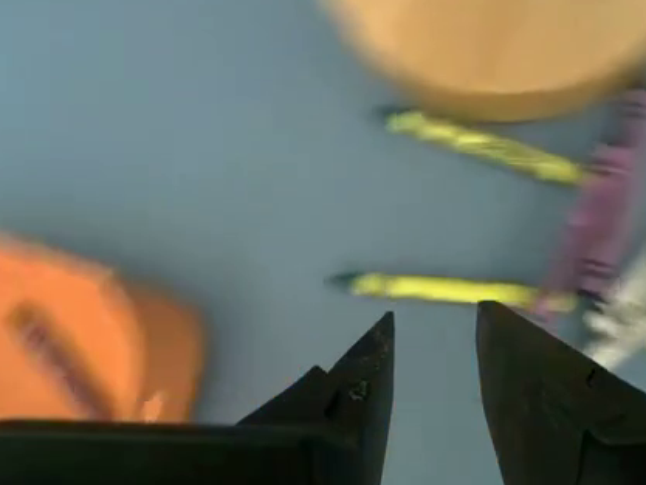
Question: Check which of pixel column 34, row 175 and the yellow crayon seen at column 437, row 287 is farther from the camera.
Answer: Pixel column 34, row 175.

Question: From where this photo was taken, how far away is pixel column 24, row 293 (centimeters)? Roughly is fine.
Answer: 25 cm.

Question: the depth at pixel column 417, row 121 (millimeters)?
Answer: 198 mm.

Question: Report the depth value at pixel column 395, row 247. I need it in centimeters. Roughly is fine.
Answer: 20 cm.

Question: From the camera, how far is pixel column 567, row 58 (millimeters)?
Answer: 158 mm.

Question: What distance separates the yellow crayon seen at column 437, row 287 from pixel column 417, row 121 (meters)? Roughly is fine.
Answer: 0.07 m.

